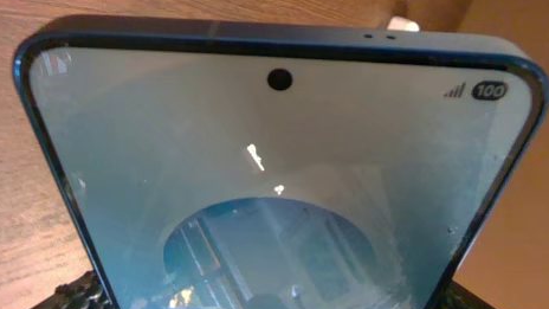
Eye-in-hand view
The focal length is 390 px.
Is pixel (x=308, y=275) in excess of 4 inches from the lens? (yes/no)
no

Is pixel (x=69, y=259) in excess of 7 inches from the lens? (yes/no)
yes

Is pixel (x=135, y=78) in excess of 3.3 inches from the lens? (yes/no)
no

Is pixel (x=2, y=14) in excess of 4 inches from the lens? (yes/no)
yes

